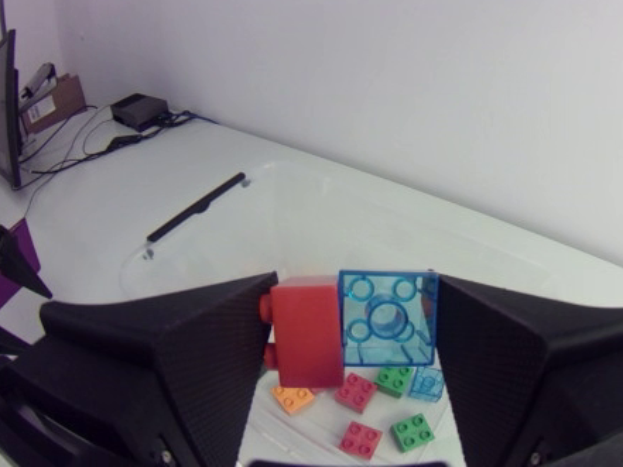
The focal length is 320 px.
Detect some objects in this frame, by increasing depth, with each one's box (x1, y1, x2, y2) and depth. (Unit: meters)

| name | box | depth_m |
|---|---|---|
| green toy block | [391, 413, 435, 453] | 0.235 |
| orange toy block | [271, 387, 315, 415] | 0.261 |
| green toy block | [374, 367, 414, 398] | 0.280 |
| clear plastic bin | [120, 162, 554, 467] | 0.314 |

